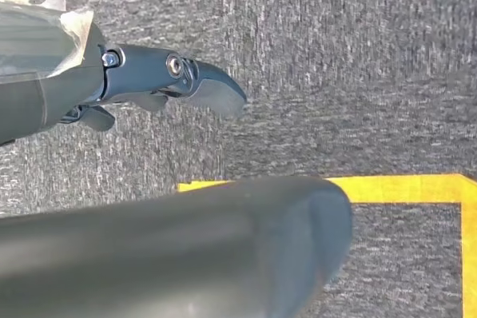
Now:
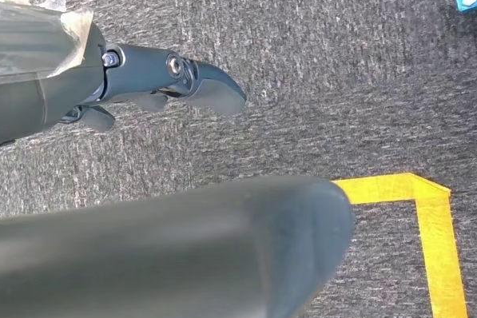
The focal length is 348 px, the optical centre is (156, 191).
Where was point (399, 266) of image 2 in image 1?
[433, 270]
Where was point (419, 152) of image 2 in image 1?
[474, 152]
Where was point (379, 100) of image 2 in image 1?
[436, 92]
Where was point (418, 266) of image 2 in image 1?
[454, 272]
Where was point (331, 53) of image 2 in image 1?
[388, 36]
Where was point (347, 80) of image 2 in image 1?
[402, 68]
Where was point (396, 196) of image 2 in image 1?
[440, 198]
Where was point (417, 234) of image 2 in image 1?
[458, 239]
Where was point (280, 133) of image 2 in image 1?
[320, 121]
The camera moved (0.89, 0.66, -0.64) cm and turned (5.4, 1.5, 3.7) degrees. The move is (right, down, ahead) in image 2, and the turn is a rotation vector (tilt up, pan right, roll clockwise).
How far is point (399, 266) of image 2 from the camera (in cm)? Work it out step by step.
Same point in image 1: (433, 270)
Lens distortion: small
Without the rotation = (433, 270) rotated by (-5.4, -1.5, -3.7) degrees = (430, 285)
Shift in x = 430 - 399 = 31 px
Pixels from centre = 430 - 156 = 274 px
Depth = (focal length · move right - pixels from centre · move ahead) / shift = (348 · 0.89 - 274 · (-0.64)) / 31 = (309.72 - (-175.36)) / 31 = 485.08 / 31 = 15.6 cm
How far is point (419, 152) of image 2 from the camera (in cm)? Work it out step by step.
Same point in image 1: (474, 152)
Lens distortion: too large to triangulate
Estimated depth ≈ 14.7 cm
